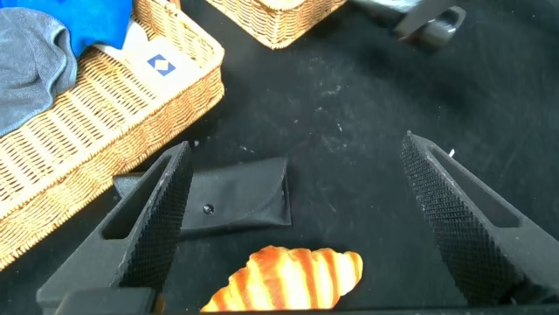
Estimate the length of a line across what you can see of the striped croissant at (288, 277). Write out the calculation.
Actual size ≈ 12.3 cm
Opposite edges: (229, 279), (361, 276)
Size in the image = √((361 - 229)² + (279 - 276)²) = 132 px
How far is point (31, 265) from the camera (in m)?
0.258
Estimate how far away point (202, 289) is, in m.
0.263
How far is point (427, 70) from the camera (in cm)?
42.6
